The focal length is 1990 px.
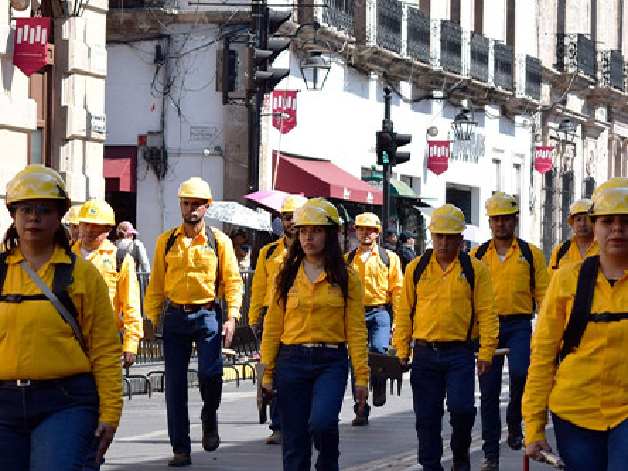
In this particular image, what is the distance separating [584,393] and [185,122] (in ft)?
80.7

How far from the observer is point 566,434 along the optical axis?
7.53 m

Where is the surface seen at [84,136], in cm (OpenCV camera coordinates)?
(-294, -127, 2558)

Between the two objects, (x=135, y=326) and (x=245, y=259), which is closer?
(x=135, y=326)

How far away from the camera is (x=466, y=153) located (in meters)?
43.9

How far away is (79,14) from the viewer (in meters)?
23.7

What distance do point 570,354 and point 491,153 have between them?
3848 cm

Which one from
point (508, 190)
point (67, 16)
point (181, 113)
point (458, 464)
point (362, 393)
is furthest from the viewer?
point (508, 190)

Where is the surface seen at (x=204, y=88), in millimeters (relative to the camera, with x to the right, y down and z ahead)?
(-1736, -2331, 31641)

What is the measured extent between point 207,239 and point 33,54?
9.66 m

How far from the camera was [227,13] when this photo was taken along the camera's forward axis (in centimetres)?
3111

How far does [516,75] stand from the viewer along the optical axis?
46091 mm

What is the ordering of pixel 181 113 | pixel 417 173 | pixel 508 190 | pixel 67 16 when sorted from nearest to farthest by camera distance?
pixel 67 16, pixel 181 113, pixel 417 173, pixel 508 190

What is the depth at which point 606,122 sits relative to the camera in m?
54.4

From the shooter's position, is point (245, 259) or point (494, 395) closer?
point (494, 395)

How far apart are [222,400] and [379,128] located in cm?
1846

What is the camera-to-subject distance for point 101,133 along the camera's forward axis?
2590 centimetres

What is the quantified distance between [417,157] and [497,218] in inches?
1051

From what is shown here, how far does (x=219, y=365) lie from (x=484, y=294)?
7.81ft

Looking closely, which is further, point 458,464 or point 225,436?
point 225,436

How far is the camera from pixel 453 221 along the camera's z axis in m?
12.5

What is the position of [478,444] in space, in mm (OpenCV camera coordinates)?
(1291, 1640, 15573)

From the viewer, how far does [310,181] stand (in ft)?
106
